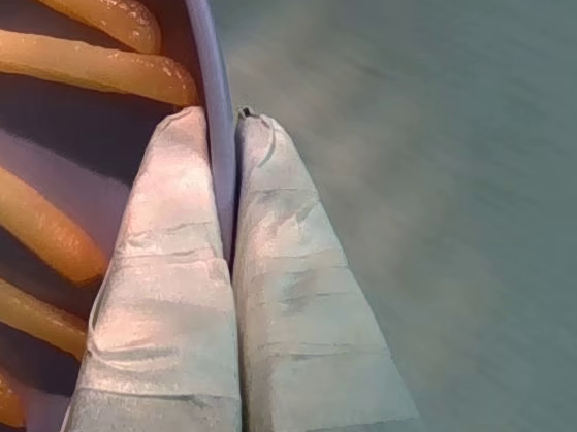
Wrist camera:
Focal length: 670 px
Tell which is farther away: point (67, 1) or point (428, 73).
point (428, 73)
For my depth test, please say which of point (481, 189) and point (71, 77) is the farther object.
point (481, 189)
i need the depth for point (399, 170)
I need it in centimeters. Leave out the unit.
23.8
